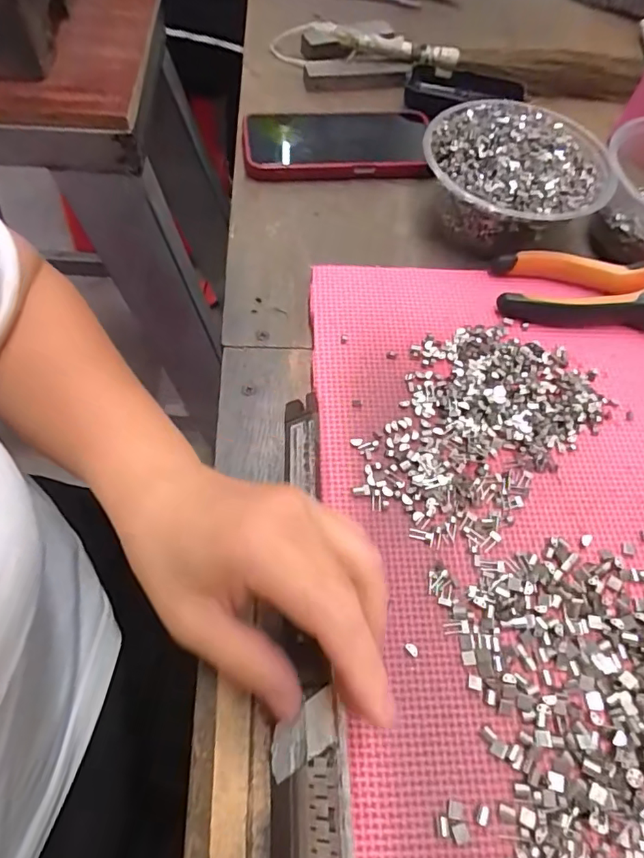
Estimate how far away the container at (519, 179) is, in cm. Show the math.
Edges: (432, 176), (615, 176)
Actual size ≈ 13.8 cm
Size in pixels = 615 - 432 = 183 px
Focal length ≈ 510 px
Distance = focal length * actual size / size in pixels = 510 * 13.8 / 183 = 38.5 cm
